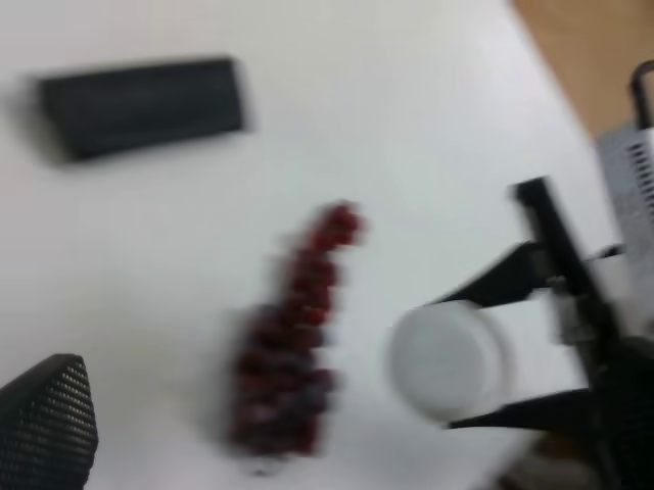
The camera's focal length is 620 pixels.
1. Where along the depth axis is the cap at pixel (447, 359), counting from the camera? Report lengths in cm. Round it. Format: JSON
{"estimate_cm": 23}
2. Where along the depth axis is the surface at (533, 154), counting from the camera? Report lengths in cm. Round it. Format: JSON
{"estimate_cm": 82}
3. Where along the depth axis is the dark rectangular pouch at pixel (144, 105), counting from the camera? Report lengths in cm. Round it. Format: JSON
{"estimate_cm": 52}
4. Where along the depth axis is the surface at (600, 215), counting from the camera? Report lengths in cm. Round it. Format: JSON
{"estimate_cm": 85}
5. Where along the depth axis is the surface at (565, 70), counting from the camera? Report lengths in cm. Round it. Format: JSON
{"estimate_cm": 208}
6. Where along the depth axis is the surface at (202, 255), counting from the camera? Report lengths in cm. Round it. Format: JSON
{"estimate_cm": 54}
